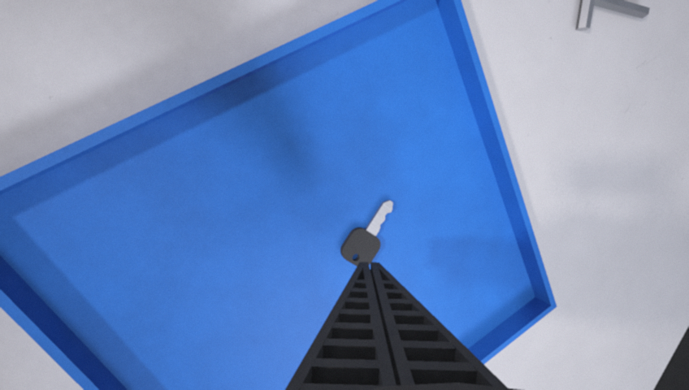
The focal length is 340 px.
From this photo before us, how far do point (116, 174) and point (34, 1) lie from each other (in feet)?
0.215

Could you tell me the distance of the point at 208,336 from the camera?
15.8 centimetres

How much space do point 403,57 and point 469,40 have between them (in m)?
0.032

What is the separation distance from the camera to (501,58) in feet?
0.615

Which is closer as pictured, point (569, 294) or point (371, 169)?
point (371, 169)

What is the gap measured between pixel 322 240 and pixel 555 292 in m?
0.179

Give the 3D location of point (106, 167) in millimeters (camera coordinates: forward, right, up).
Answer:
(133, -94, 11)

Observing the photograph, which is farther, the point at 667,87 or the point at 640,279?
the point at 640,279

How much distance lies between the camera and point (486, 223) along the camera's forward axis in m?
0.201

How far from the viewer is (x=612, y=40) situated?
8.34 inches

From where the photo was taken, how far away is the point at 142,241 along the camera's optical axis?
0.466ft

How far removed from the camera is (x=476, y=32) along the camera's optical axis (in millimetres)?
180

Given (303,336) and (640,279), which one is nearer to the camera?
(303,336)

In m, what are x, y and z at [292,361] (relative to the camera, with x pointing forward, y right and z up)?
(0.175, -0.027, -0.087)

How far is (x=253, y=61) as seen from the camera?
133 millimetres

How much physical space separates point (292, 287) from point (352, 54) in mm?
116

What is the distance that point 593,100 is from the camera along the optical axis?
216 mm
